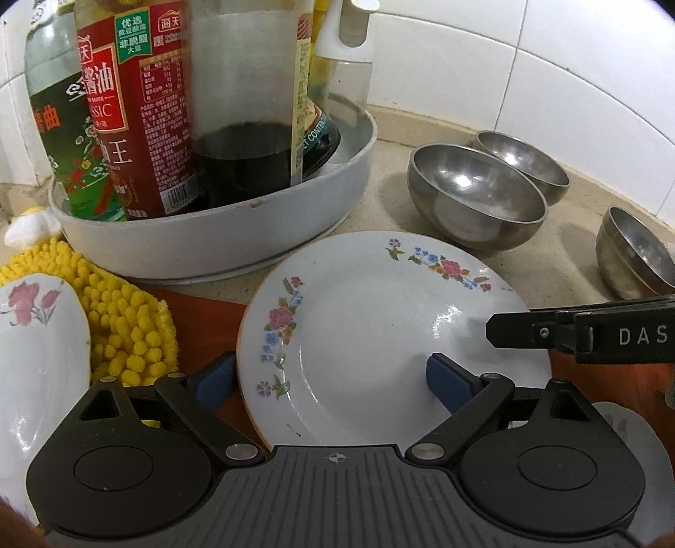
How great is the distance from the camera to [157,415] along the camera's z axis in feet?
0.267

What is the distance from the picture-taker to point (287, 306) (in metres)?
0.163

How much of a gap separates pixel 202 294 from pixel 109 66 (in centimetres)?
13.8

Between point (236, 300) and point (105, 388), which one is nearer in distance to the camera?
point (105, 388)

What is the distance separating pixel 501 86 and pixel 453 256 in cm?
30.2

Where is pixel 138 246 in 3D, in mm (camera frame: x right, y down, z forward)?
(-106, -18, 142)

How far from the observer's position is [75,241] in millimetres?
144

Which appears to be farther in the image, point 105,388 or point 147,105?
point 147,105

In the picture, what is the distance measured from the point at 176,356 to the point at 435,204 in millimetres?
177

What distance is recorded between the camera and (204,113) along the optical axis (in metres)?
0.135

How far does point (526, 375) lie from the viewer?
14.4cm

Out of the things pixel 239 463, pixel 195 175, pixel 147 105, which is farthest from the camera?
pixel 195 175

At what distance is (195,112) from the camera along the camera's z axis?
134mm

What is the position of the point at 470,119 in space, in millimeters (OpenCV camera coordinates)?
(179, -220, 362)

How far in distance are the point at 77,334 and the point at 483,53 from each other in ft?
1.570

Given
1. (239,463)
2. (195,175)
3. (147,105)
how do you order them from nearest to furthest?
(239,463) < (147,105) < (195,175)

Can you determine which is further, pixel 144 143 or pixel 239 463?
pixel 144 143

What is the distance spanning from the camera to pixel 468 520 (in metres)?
0.038

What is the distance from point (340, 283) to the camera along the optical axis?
0.179m

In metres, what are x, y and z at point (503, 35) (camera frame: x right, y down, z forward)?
(0.207, -0.308, 0.264)

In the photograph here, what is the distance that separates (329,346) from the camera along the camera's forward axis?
154mm

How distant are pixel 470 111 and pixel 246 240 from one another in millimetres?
362

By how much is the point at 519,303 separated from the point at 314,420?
0.460 feet
